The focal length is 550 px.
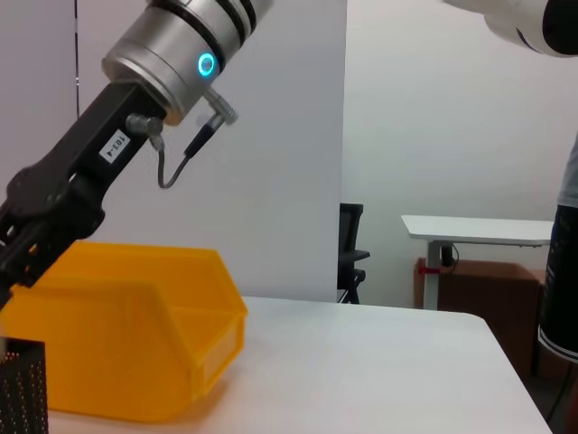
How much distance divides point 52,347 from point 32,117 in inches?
15.31

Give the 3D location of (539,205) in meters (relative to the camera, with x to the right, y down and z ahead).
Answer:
(1.186, -0.064, 2.567)

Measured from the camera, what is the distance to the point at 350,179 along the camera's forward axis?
2.68m

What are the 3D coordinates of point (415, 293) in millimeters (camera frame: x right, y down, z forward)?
(640, 357, 2660)

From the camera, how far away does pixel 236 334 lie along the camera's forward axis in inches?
19.88

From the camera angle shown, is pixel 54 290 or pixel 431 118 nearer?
pixel 54 290

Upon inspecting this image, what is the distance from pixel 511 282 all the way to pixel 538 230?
309 millimetres

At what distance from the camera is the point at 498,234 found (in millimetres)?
1967

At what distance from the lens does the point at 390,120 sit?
2.61 metres

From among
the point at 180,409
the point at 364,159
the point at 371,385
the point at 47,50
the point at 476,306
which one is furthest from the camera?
the point at 364,159

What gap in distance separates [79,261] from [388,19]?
7.642ft

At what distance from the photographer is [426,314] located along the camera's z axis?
2.419 feet

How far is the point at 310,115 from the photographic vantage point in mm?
787

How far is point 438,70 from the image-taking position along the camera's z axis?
2549 millimetres

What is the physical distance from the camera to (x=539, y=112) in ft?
8.27

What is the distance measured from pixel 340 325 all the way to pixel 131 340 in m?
0.33

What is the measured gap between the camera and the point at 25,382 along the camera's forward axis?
291mm

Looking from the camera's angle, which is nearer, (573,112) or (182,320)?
(182,320)

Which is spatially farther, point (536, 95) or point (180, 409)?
point (536, 95)

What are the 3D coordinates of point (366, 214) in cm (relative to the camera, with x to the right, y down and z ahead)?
(40.7, -2.3, 269.0)

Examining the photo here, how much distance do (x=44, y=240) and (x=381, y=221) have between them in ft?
8.01

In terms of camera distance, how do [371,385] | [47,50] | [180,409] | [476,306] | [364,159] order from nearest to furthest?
[180,409] → [371,385] → [47,50] → [476,306] → [364,159]

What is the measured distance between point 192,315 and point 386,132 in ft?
7.28
